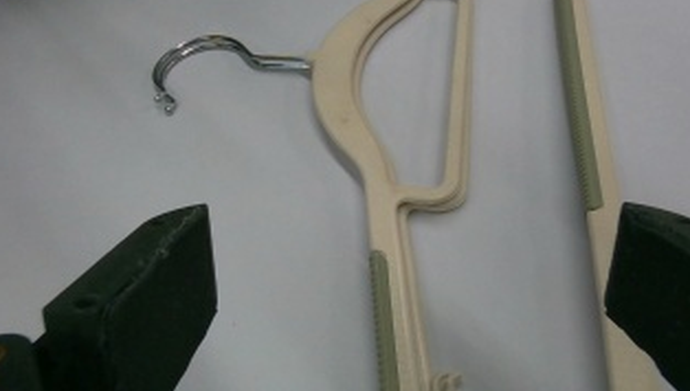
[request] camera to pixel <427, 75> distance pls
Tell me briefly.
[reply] I'd say 22.7cm.
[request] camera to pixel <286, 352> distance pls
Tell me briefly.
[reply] I'd say 15.4cm.
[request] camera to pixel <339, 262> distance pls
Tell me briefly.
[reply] I'd say 17.2cm.
